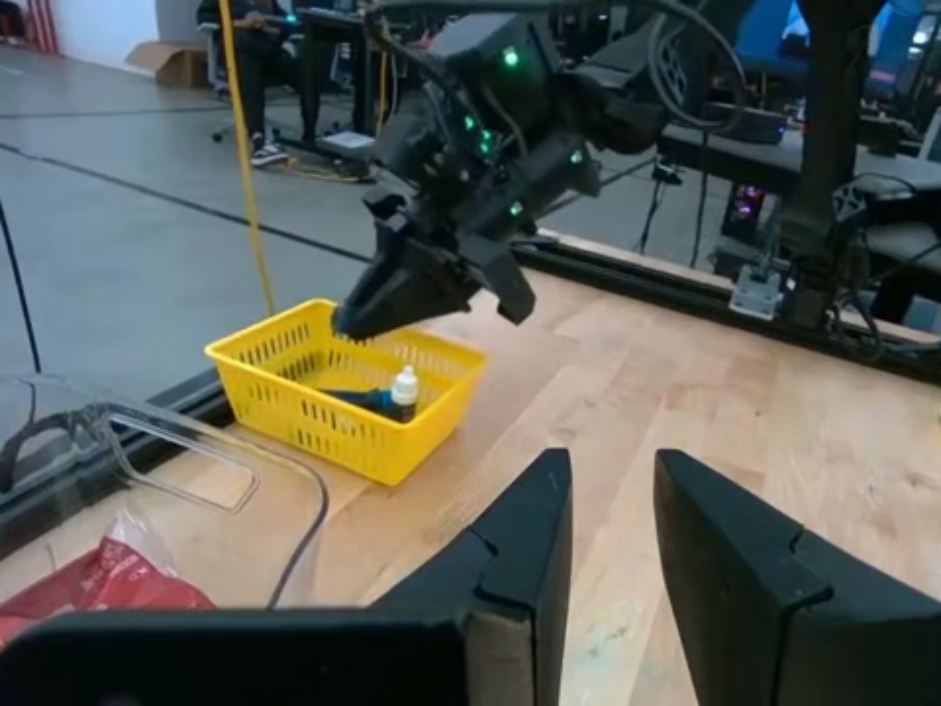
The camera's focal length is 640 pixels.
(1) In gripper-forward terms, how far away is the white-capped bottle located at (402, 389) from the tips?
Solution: The approach depth from the fingertips to the white-capped bottle located at (402, 389) is about 11.8 inches.
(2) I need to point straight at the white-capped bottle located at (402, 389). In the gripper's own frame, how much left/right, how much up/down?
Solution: Aligning the claw with the white-capped bottle located at (402, 389) in the gripper's own frame takes 4.4 inches left and 4.3 inches down.
